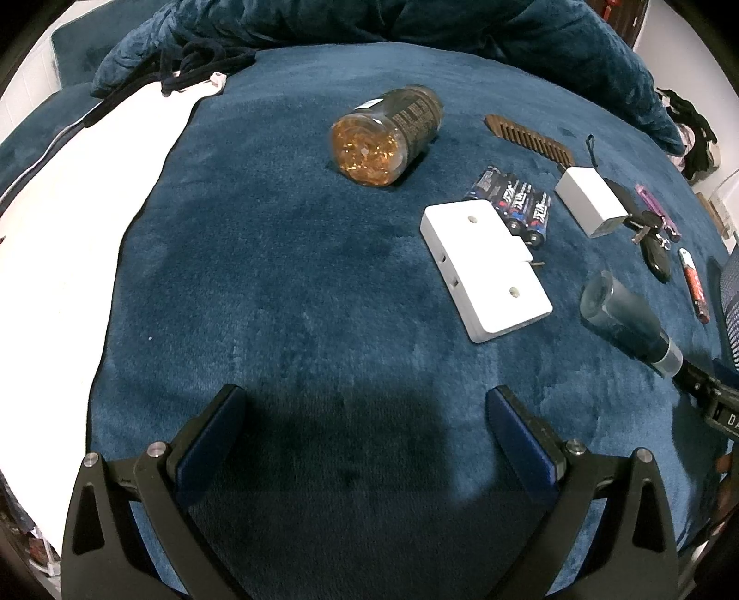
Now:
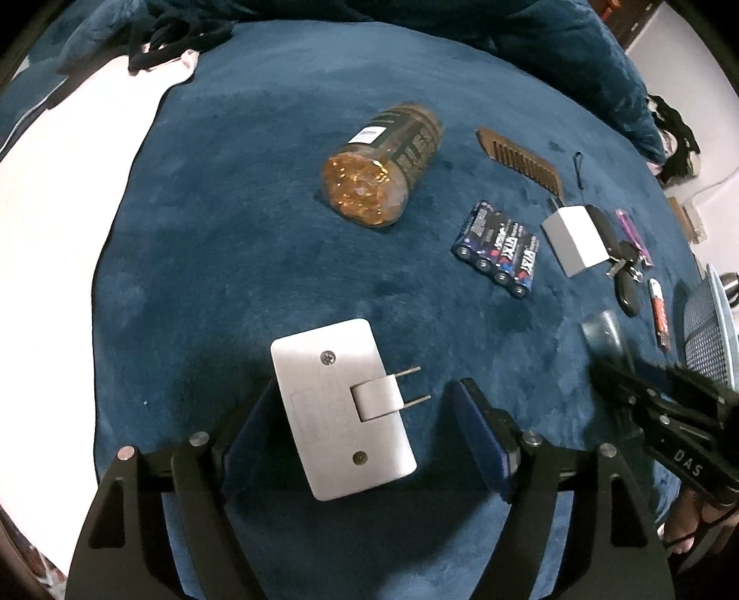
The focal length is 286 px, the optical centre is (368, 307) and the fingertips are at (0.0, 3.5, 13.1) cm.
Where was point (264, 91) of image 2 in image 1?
[283, 95]
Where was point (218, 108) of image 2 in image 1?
[243, 111]
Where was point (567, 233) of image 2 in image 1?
[580, 191]
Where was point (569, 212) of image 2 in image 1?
[579, 172]
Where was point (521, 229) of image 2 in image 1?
[530, 187]
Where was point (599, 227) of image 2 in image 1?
[617, 193]
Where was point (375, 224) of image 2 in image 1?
[382, 184]
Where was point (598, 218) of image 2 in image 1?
[616, 188]
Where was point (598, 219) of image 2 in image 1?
[616, 188]
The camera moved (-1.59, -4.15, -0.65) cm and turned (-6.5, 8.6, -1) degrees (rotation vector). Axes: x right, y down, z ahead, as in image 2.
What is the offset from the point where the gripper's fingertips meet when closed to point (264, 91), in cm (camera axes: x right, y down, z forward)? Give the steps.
In image 1: (283, 95)
Lens distortion: too large to triangulate
Estimated depth ≈ 18.0 cm
Right of the camera ≈ -8.9 cm
Down from the camera ≈ -18.6 cm
Offset = (right, down, depth) − fingertips = (-8.9, -18.6, 18.0) − (0.0, 3.5, 13.1) = (-8.9, -22.1, 4.9) cm
Would the fingertips close on that exact spot? no
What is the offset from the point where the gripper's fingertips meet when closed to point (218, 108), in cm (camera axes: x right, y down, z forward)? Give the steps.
In image 1: (243, 111)
Lens distortion: too large to triangulate
Estimated depth ≈ 16.3 cm
Right of the camera ≈ -12.0 cm
Down from the camera ≈ -16.0 cm
Offset = (right, down, depth) − fingertips = (-12.0, -16.0, 16.3) − (0.0, 3.5, 13.1) = (-12.0, -19.5, 3.2) cm
Would the fingertips close on that exact spot? no
